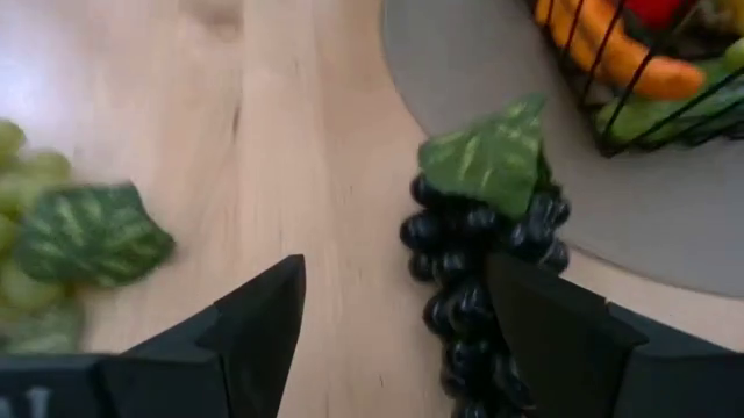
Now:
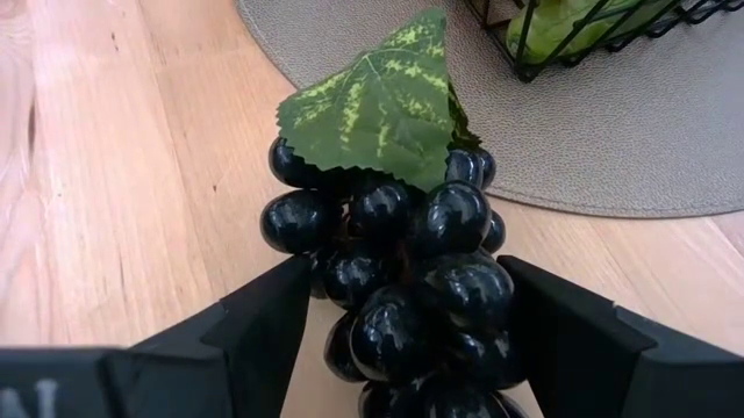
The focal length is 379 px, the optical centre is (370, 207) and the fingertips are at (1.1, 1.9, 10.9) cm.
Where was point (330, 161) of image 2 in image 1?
[449, 189]
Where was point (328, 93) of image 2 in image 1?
[453, 143]
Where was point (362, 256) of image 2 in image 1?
[461, 251]
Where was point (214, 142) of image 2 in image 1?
[355, 154]
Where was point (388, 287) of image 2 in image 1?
[477, 280]
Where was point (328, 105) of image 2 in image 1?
[452, 151]
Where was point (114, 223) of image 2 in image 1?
[279, 204]
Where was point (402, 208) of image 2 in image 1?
[492, 226]
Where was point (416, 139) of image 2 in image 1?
[510, 182]
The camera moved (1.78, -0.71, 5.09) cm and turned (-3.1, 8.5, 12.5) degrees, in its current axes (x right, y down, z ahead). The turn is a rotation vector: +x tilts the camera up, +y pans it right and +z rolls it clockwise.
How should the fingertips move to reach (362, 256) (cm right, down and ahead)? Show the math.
In image 1: (461, 251)
Lens distortion: small
Corrected for the turn = (461, 251) rotated by (3.1, -8.5, -12.5) degrees = (408, 216)
Parallax in x = 408 - 362 = 46 px
Pixels from centre = 408 - 370 = 38 px
Depth = (focal length * move right - pixels from centre * move ahead) / parallax = (379 * 1.78 - 38 * 5.09) / 46 = (674.62 - 193.42) / 46 = 481.2 / 46 = 10.5 cm
Right of the camera = (x - centre x) * depth / focal length = (362 - 370) * 10.5 / 379 = -0.2 cm
Down from the camera = (y - centre y) * depth / focal length = (256 - 207) * 10.5 / 379 = 1.4 cm
Offset = (right, down, depth) - fingertips = (-0.2, 1.4, 10.5) - (1.1, 1.9, 10.9) = (-1.3, -0.5, -0.4) cm
Between the fingers? yes
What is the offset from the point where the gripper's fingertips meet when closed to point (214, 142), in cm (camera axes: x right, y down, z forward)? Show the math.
In image 1: (355, 154)
Lens distortion: small
Corrected for the turn = (355, 154) rotated by (3.1, -8.5, -12.5) degrees = (284, 143)
Parallax in x = 284 - 214 = 70 px
Pixels from centre = 284 - 370 = -86 px
Depth = (focal length * move right - pixels from centre * move ahead) / parallax = (379 * 1.78 - (-86) * 5.09) / 70 = (674.62 - (-437.74)) / 70 = 1112.36 / 70 = 15.9 cm
Right of the camera = (x - centre x) * depth / focal length = (214 - 370) * 15.9 / 379 = -6.5 cm
Down from the camera = (y - centre y) * depth / focal length = (142 - 207) * 15.9 / 379 = -2.7 cm
Offset = (right, down, depth) - fingertips = (-6.5, -2.7, 15.9) - (1.1, 1.9, 10.9) = (-7.6, -4.6, 5.0) cm
Between the fingers? no
